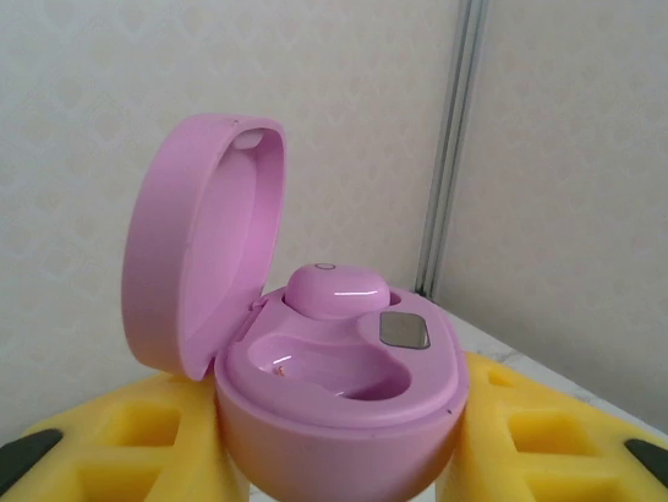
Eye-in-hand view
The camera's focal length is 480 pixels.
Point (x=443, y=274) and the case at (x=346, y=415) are 983 mm apart.
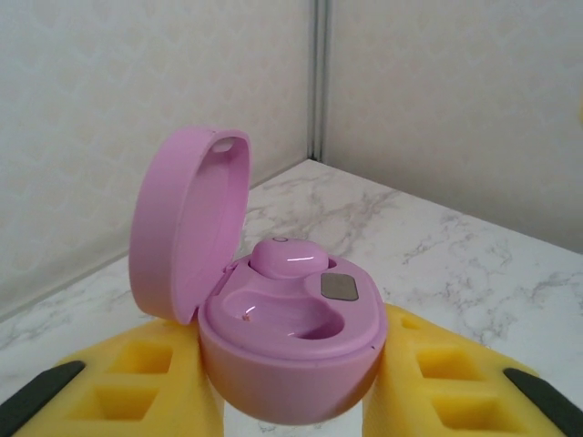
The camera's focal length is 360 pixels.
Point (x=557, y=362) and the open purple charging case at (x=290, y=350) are 478 mm apart.
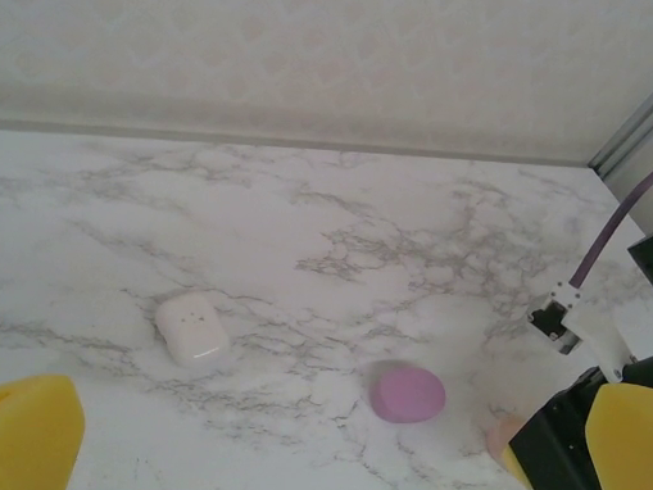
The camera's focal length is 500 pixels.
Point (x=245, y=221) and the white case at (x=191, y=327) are 145 mm apart.
